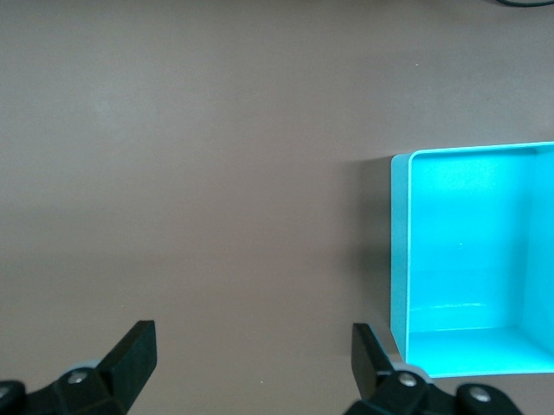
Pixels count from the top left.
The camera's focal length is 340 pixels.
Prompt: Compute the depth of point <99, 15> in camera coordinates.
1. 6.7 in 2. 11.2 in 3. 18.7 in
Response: 3

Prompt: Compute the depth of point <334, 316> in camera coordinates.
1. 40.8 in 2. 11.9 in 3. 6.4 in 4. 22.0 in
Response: 4

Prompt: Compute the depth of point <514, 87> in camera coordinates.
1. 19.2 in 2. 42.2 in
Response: 1

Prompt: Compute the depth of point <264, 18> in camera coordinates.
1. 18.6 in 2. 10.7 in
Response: 1

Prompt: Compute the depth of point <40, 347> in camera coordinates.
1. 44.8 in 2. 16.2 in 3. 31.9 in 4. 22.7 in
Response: 4

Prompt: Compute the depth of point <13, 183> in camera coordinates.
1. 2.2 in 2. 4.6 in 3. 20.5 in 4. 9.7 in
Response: 3

